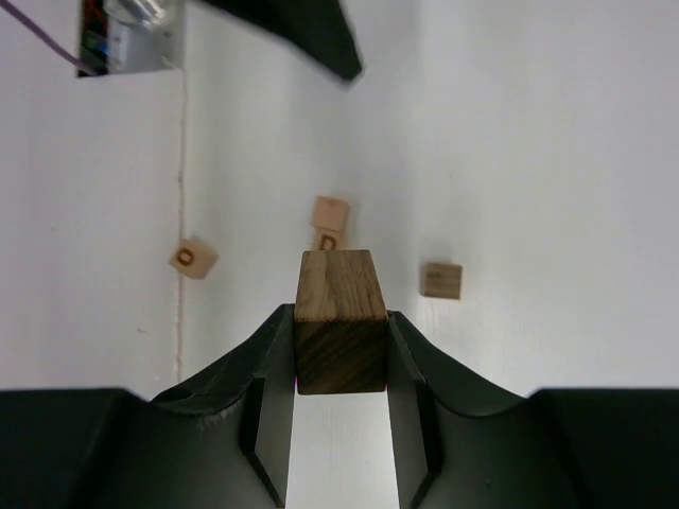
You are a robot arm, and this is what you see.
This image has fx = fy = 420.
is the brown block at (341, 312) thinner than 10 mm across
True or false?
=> false
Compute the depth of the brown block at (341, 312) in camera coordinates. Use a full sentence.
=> From where the picture was taken, the brown block at (341, 312) is about 131 mm away.
